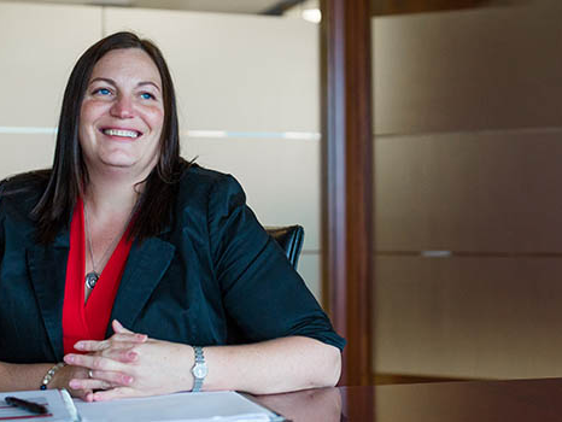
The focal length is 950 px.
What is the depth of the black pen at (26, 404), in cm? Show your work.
Opposite edges: (5, 398), (49, 412)
True size across the line of sight: about 6.1 cm
Size in pixels = sqrt((49 - 5)^2 + (412 - 398)^2) = 46 px
Depth = focal length * true size / size in pixels = 950 * 6.1 / 46 = 126.0 cm
